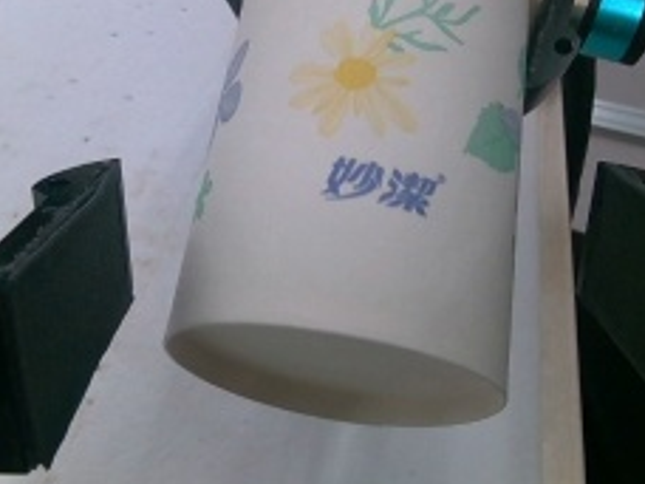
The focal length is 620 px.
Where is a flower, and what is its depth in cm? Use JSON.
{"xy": [352, 86], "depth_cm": 8.2}
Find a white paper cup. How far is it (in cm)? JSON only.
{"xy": [338, 318], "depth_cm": 7.1}
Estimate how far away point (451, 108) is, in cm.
9.4
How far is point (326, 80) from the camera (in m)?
0.083
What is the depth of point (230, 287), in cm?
7.8
